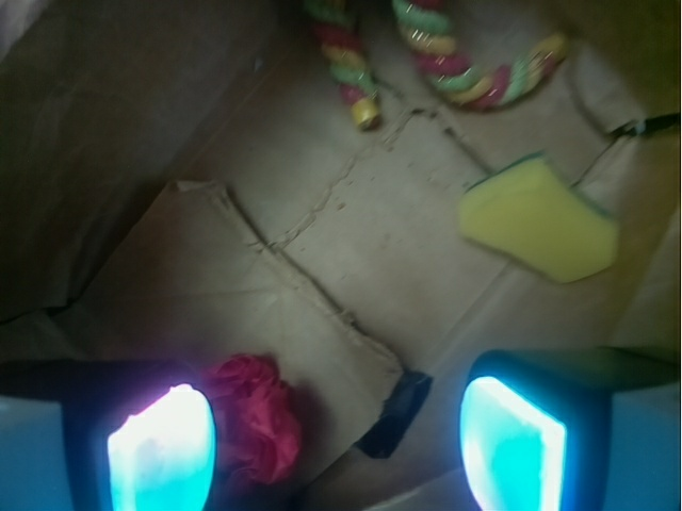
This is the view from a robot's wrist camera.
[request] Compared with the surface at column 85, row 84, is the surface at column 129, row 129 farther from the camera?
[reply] Yes
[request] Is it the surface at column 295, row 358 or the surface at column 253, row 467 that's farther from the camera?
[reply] The surface at column 295, row 358
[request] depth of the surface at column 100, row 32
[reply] 4 inches
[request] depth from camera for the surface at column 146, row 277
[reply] 7 inches
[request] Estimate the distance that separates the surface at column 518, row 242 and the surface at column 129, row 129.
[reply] 7 inches
